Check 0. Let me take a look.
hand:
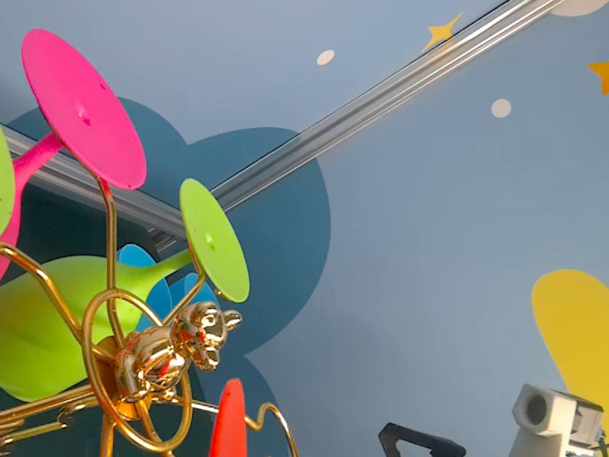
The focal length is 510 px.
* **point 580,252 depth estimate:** 78.0 centimetres
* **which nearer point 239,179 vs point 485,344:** Point 485,344
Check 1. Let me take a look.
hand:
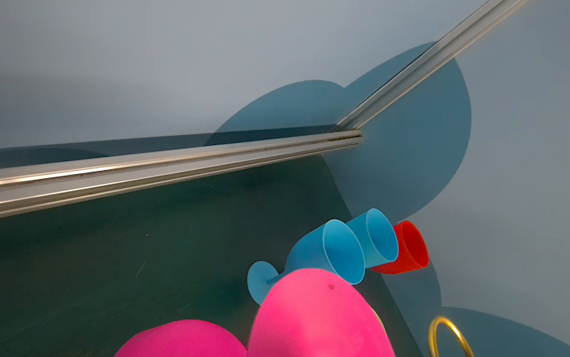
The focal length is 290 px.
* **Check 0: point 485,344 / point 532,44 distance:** 40.5 centimetres
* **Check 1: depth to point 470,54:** 64.7 centimetres
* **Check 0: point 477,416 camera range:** 77.2 centimetres
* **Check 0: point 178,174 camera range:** 82.7 centimetres
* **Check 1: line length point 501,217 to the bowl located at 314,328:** 68.9 centimetres
